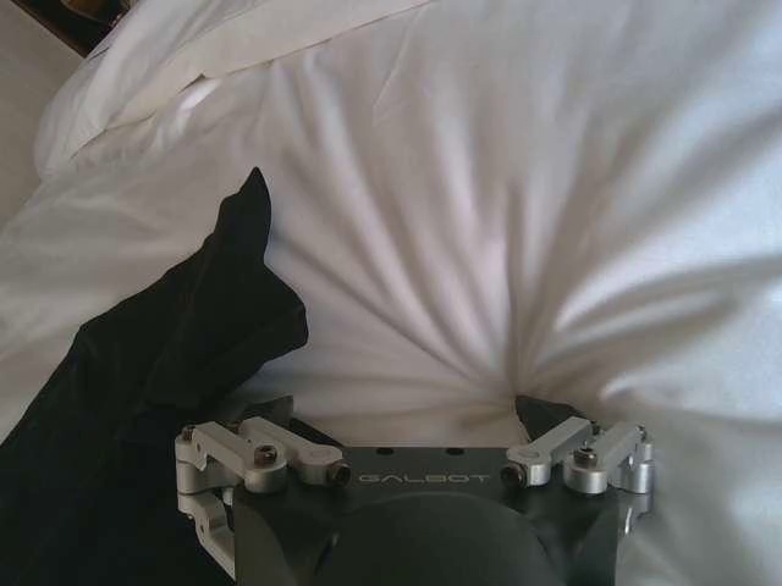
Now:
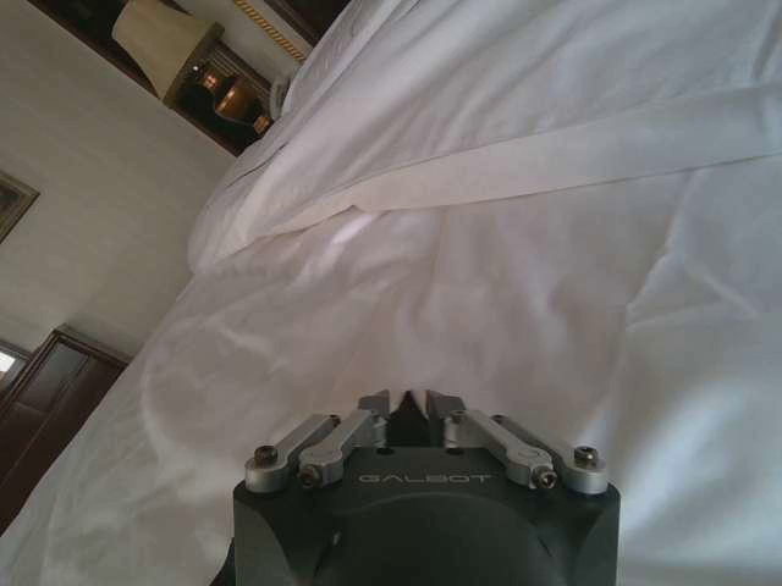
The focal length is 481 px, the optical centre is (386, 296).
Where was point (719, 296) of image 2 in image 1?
[419, 79]
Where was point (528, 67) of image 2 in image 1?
out of view
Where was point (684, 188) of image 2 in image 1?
[416, 16]
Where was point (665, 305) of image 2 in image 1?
[391, 91]
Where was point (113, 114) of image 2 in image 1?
out of view
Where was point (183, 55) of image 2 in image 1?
out of view
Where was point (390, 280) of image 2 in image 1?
[226, 124]
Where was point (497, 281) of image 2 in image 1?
[298, 100]
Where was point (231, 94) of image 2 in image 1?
out of view
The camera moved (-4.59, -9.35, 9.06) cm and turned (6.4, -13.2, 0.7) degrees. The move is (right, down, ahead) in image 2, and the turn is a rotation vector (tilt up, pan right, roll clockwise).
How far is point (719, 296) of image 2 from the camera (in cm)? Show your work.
Same point in image 1: (419, 79)
Lens distortion: small
Corrected for the turn = (419, 79) rotated by (-6.4, 13.2, -0.7) degrees = (528, 132)
Shift in x = 528 − 719 = -191 px
Pixels from centre = 528 − 386 = 142 px
Depth = (focal length × move right − pixels from centre × move ahead) ÷ shift = (481 × (-4.59) − 142 × 9.06) ÷ (-191) = (-2207.79 − 1286.52) ÷ (-191) = -3494.31 ÷ (-191) = 18.3 cm
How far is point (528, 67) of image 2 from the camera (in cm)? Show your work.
Same point in image 1: out of view, so can't triangulate
Depth by eye ≈ 27.2 cm
